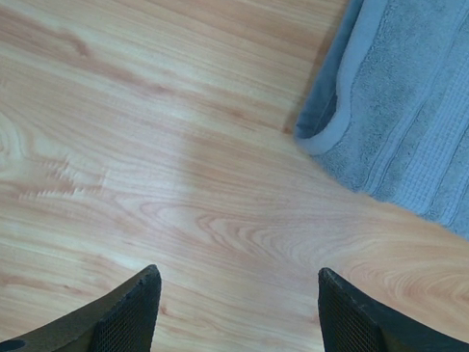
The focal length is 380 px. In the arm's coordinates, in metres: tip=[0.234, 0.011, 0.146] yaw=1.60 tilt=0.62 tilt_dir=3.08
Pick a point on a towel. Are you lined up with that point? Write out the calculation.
Towel: at (422, 114)
Going straight down, the gripper lands at: (228, 208)
Error right in the image ≈ 0.139 m
Error up in the image ≈ 0.069 m
Image right, in the arm's axes = (cos(yaw), sin(yaw)) = (cos(1.60), sin(1.60)) = (-0.029, 1.000)
Image up, in the arm's axes = (-sin(yaw), cos(yaw)) = (-1.000, -0.029)
Move = error right · image right + error up · image up = 0.139 · (-0.029, 1.000) + 0.069 · (-1.000, -0.029) = (-0.073, 0.137) m
New position = tip + move = (0.234, 0.011) + (-0.073, 0.137) = (0.161, 0.148) m
Distance to move = √((-0.073)² + 0.137²) = 0.155 m
Lined up (within 0.02 m)? 0.155 ≥ 0.02, so no
